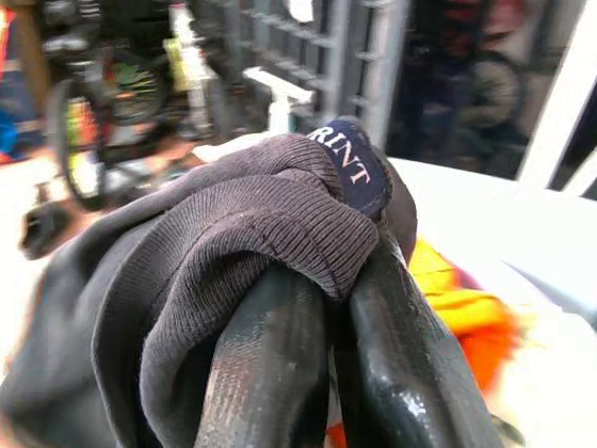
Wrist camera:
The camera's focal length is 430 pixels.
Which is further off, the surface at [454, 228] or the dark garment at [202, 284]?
the surface at [454, 228]
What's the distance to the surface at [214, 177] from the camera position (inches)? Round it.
approximately 4 inches
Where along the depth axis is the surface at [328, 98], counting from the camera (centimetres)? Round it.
approximately 127 centimetres
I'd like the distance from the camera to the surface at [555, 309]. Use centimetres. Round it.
approximately 38 centimetres
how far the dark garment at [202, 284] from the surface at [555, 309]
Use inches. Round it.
approximately 16 inches
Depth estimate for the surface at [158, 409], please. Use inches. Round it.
approximately 3 inches
